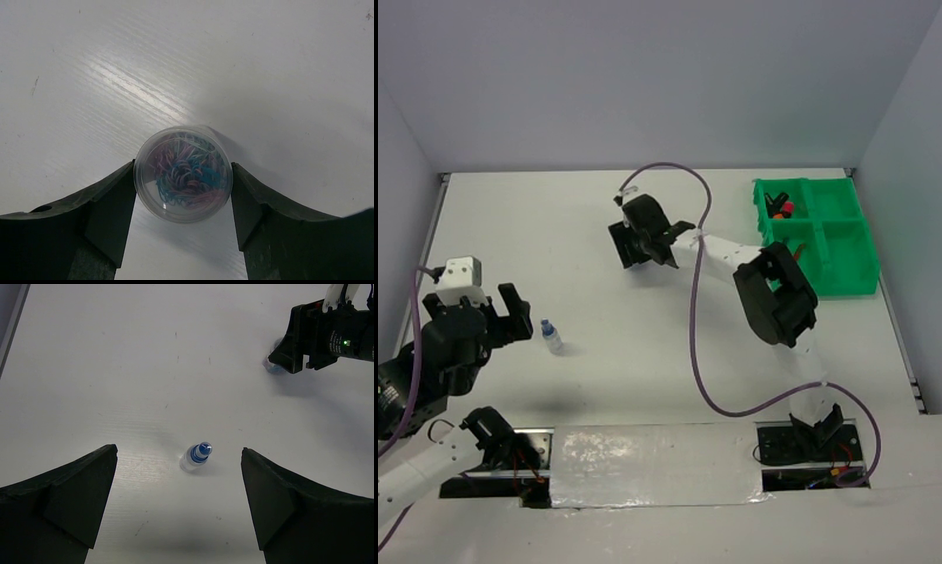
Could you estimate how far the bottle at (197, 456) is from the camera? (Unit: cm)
29.0 centimeters
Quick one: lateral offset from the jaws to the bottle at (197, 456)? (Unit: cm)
right 1.8 centimeters
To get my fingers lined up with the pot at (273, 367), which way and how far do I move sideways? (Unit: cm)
right 17.8 centimeters
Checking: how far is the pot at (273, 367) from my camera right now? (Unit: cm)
46.2 centimeters
